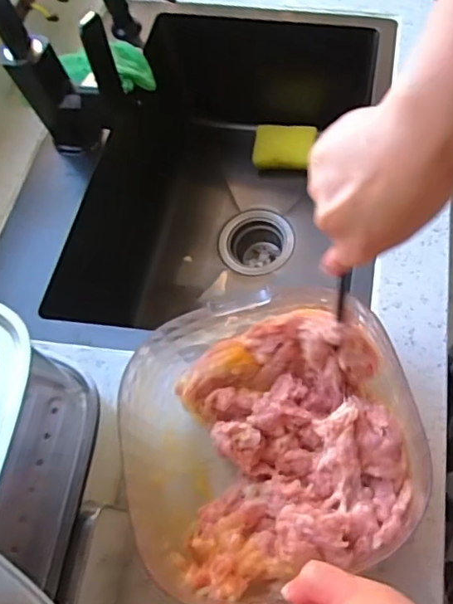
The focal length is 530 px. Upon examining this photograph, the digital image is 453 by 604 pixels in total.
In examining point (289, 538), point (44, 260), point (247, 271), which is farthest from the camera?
point (247, 271)

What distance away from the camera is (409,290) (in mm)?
477

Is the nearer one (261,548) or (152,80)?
(261,548)

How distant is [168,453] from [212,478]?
4.2cm

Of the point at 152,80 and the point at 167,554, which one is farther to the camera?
the point at 152,80

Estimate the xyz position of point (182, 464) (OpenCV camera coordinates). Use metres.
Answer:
(-0.031, 0.131, 0.441)

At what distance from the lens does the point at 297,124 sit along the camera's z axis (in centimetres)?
76.8

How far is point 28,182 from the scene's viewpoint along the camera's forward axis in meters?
0.622

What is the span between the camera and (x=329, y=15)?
0.643 meters

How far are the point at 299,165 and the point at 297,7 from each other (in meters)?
0.204

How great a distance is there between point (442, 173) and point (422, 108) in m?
0.034

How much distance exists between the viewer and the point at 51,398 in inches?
15.20

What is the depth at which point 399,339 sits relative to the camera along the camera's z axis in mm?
463

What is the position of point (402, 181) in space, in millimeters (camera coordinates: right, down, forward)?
(88, -60, 248)

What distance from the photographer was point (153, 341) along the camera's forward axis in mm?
402

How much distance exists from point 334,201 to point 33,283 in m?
0.371

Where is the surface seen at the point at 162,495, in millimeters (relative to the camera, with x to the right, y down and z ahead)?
(-43, 141, 402)

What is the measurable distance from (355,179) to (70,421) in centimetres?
24.8

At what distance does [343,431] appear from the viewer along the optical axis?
38.1 centimetres

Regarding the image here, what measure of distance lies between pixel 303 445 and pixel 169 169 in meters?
0.601

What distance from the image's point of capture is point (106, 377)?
0.498 meters

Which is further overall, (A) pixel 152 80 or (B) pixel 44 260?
(A) pixel 152 80

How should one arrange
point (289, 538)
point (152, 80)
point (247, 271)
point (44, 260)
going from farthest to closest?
point (247, 271) > point (152, 80) > point (44, 260) > point (289, 538)
